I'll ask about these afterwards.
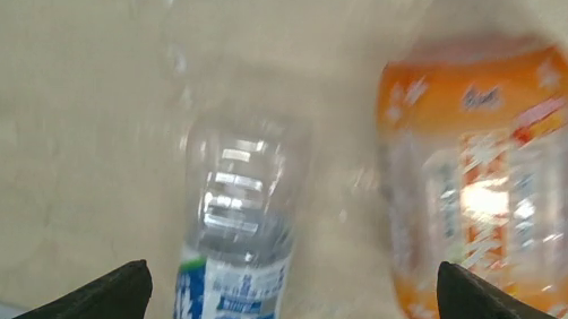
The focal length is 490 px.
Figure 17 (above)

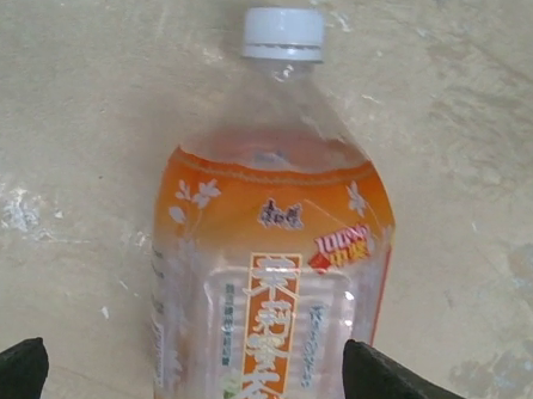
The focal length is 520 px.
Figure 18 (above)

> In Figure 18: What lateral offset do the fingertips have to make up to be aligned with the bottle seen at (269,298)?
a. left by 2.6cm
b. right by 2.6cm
b.
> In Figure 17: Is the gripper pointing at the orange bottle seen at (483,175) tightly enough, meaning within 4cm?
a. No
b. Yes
a.
